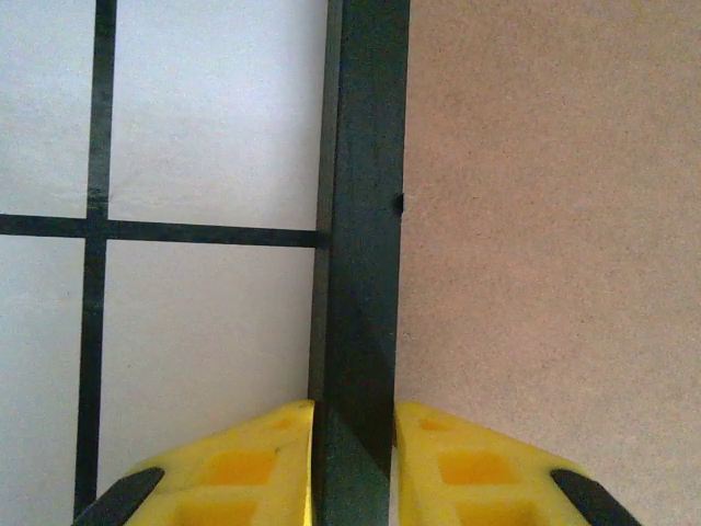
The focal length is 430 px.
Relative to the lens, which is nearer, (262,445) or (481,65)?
(262,445)

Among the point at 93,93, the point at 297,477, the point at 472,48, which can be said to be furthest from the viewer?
the point at 472,48

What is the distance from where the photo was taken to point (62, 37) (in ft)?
0.28

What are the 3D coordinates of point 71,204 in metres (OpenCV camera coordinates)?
(-0.055, -0.012, 0.086)

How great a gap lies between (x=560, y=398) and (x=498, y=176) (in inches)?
2.40

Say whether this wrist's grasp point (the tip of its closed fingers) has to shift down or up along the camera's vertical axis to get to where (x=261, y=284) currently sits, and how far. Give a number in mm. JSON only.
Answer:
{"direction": "up", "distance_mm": 30}

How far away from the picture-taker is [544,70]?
0.12 m

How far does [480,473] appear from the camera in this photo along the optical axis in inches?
2.85

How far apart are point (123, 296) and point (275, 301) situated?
3.1 centimetres

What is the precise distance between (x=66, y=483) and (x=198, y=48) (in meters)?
0.09

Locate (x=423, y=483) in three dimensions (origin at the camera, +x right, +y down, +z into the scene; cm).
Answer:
(1.1, 3.1, 6.1)

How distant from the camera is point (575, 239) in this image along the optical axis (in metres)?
0.12

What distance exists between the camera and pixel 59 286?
0.08 meters

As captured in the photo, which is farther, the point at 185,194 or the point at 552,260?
the point at 552,260

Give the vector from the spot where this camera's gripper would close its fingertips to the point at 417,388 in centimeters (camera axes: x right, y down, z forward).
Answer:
(1.5, -0.5, 0.9)

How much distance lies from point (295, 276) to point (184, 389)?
33 mm

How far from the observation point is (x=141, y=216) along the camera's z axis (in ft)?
0.29

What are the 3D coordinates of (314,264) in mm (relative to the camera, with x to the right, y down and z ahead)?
(-8, 0, 98)

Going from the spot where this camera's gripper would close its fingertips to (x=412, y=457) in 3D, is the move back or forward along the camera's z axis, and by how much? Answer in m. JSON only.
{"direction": "back", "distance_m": 0.025}

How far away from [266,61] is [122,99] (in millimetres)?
32

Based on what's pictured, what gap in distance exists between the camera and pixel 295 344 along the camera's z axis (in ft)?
0.32

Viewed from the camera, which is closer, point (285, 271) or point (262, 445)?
point (262, 445)

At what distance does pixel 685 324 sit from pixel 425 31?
0.11 metres

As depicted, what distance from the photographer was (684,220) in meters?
0.13

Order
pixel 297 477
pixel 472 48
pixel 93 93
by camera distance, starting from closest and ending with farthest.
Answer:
pixel 297 477 → pixel 93 93 → pixel 472 48

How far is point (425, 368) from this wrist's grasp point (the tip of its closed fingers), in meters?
0.02

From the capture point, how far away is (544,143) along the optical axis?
116 millimetres
